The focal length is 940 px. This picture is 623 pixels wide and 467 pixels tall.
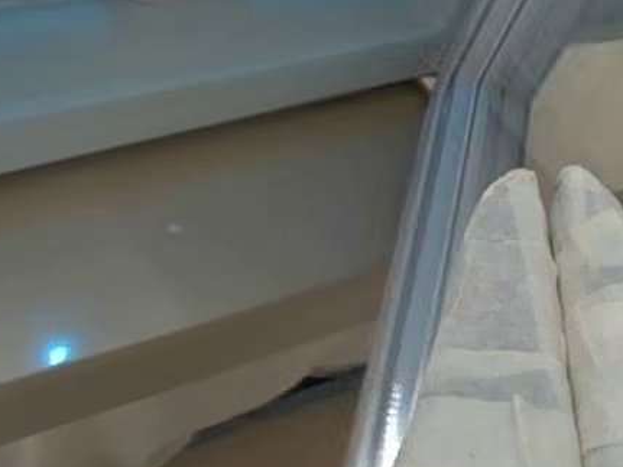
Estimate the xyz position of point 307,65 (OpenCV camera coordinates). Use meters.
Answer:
(0.000, -0.090, 0.511)

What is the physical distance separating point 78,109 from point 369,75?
16.5 centimetres

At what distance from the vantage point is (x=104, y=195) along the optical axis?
1.595ft

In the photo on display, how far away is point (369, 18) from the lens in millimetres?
531

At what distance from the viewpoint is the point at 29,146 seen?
0.46 m

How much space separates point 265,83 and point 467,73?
0.11 m

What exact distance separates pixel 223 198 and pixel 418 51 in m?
0.14

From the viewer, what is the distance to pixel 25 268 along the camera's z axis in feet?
1.50

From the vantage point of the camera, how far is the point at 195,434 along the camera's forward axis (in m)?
0.94

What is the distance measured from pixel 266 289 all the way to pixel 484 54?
6.56 inches

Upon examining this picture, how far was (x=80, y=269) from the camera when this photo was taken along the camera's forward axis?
0.46 m

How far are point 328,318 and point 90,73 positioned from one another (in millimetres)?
186

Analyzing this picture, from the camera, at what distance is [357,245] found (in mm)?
512

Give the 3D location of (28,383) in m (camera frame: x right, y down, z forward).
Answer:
(-0.122, 0.066, 0.439)

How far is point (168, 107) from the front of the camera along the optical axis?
0.48 m

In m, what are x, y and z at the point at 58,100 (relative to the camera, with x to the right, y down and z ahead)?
(-0.111, -0.060, 0.451)

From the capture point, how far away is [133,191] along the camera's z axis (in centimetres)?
49.3
